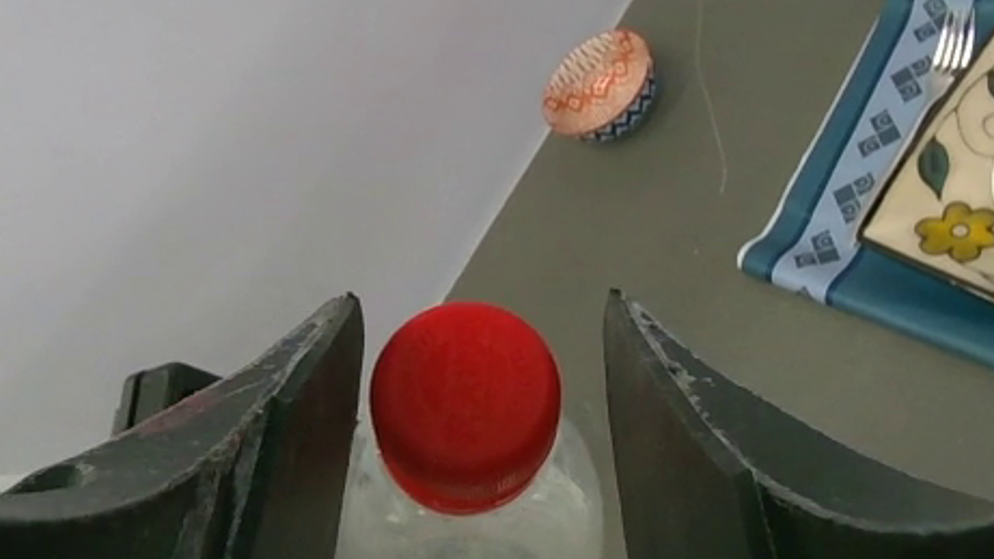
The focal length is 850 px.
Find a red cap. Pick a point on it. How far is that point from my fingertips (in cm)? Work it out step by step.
Where the fingertips would meet: pixel (483, 311), depth ≈ 14.9 cm
Red cap: pixel (464, 383), depth ≈ 13.5 cm
Ahead = object depth - fingertip depth = 13.5 - 14.9 = -1.4 cm
Right of the fingertips ≈ -0.3 cm
Down from the fingertips ≈ 0.9 cm
Distance = sqrt(ahead^2 + right^2 + down^2) = sqrt((-1.4)^2 + (-0.3)^2 + 0.9^2) = 1.7 cm
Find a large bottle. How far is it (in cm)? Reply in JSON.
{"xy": [468, 547], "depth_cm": 19.1}
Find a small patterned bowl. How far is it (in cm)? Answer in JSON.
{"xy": [602, 91], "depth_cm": 81.1}
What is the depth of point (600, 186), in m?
0.80
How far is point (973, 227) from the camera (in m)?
0.54
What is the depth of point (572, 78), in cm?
82.7
